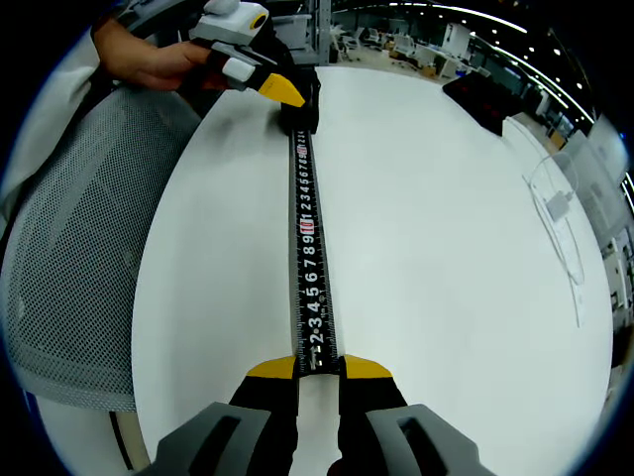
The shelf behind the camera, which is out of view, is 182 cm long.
In this picture, how far from the camera is the spot at pixel (300,119) in centimeters?
Answer: roughly 21.1 cm
Looking at this photo, would you say the point at (410,229) is nearer to the camera than the point at (251,354)? Answer yes or no.
Answer: no
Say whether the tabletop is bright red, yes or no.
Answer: No, it's white.
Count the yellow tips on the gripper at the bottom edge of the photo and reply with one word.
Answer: Two
Estimate how far the point at (265,353) lies from the spot at pixel (300,119) in the physical scene. I need it in centimeters.
Answer: roughly 24.0 cm
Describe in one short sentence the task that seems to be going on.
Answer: A tape measure is being stretched out over a table between two grippers.
Now determine: the point at (427,174) or the point at (265,353), which is farther from the camera?
Answer: the point at (427,174)
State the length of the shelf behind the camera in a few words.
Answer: 182 cm
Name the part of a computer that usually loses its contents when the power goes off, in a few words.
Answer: RAM (main memory)
